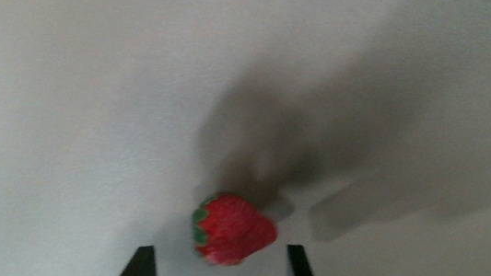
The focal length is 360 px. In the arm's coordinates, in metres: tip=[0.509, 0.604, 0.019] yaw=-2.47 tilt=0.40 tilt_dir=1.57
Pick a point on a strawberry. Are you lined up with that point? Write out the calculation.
Strawberry: at (234, 229)
Going straight down, the gripper lands at: (221, 260)
Error right in the picture ≈ 0.006 m
Error up in the picture ≈ 0.017 m
Picture right, in the arm's axes = (cos(yaw), sin(yaw)) = (cos(-2.47), sin(-2.47)) = (-0.783, -0.622)
Picture up, in the arm's axes = (-sin(yaw), cos(yaw)) = (0.622, -0.783)
Move = error right * picture right + error up * picture up = 0.006 * (-0.783, -0.622) + 0.017 * (0.622, -0.783) = (0.006, -0.017) m
New position = tip + move = (0.509, 0.604) + (0.006, -0.017) = (0.515, 0.587) m
Distance to move = sqrt(0.006^2 + (-0.017)^2) = 0.018 m
Lined up (within 0.02 m)? 0.018 < 0.02, so yes
